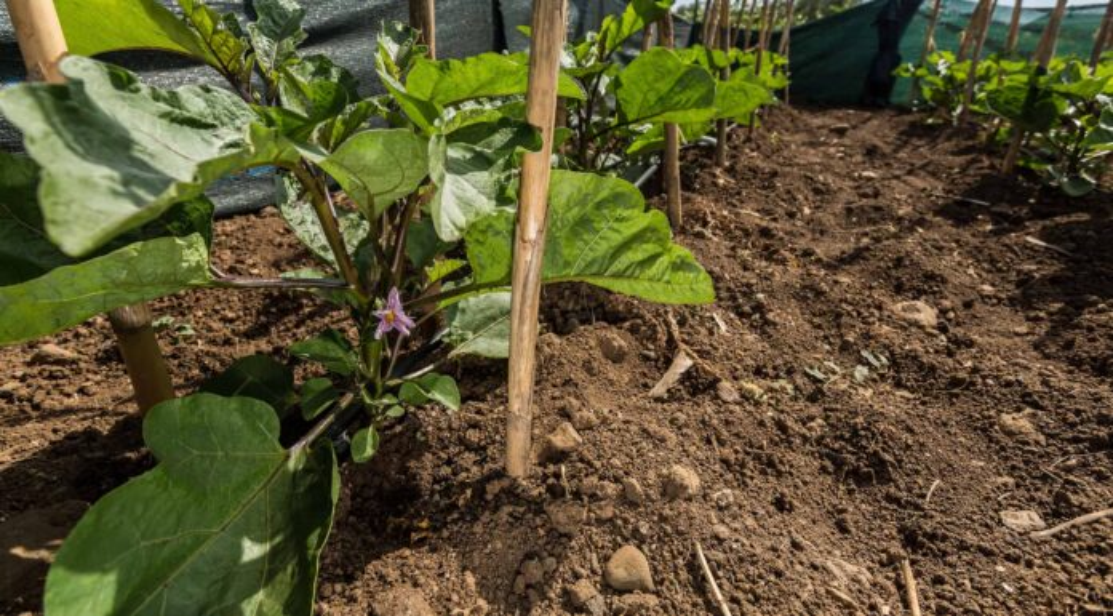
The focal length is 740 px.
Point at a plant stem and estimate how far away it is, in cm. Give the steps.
Position in the image: (330, 224)
Edge pixels: (303, 164), (365, 298)
Apparent span = sqrt((365 - 303)^2 + (298 - 164)^2) = 148 px
Real span ≈ 12.5 cm
Depth = focal length * real span / apparent span = 740 * 12.5 / 148 = 62.5 cm
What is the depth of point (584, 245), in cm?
66.8
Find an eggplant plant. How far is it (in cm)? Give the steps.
Position in the image: (1062, 120)
Edge pixels: (1033, 66), (1096, 186)
Apparent span = sqrt((1096 - 1033)^2 + (186 - 66)^2) = 136 px
Real span ≈ 29.3 cm
Depth = focal length * real span / apparent span = 740 * 29.3 / 136 = 159.4 cm
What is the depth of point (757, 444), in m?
0.813
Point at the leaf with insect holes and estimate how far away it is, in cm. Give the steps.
Position in the image: (597, 244)
Edge pixels: (475, 224), (709, 276)
Apparent span = sqrt((709 - 475)^2 + (276 - 224)^2) = 240 px
Real span ≈ 21.5 cm
Depth = focal length * real span / apparent span = 740 * 21.5 / 240 = 66.3 cm
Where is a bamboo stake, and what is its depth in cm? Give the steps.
Position in the image: (670, 143)
Edge pixels: (666, 13), (675, 229)
Apparent span = sqrt((675 - 666)^2 + (229 - 13)^2) = 216 px
Real span ≈ 35.4 cm
Depth = focal length * real span / apparent span = 740 * 35.4 / 216 = 121.3 cm
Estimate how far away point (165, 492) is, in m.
0.577
